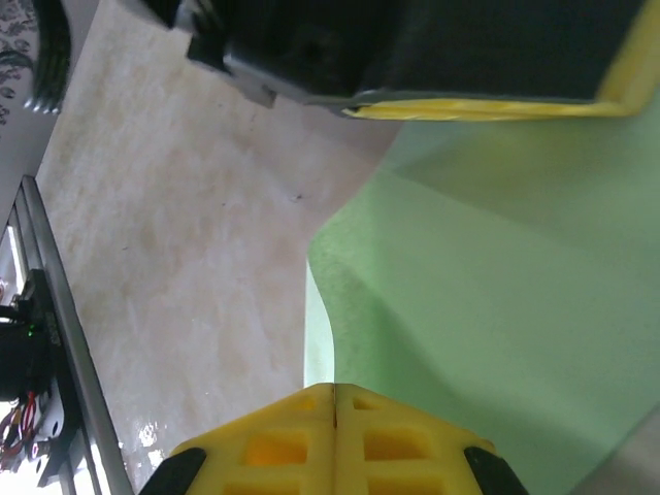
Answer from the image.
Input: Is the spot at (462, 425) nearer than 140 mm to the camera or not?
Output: Yes
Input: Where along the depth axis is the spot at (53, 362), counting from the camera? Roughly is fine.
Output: ~297 mm
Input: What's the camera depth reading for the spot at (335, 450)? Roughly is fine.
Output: ~63 mm
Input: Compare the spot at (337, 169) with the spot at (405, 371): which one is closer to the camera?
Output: The spot at (405, 371)
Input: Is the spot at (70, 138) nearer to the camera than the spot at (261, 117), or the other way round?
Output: The spot at (261, 117)
